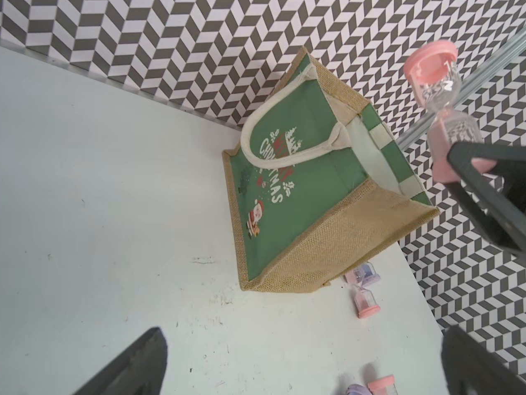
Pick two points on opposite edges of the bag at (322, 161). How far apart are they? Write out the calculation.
True size ≈ 30.8 cm
Edge pixels: (232, 220), (383, 123)
Size in pixels = √((383 - 232)² + (220 - 123)²) = 179 px
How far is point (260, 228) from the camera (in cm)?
39.1
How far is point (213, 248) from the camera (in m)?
0.399
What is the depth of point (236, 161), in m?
0.495
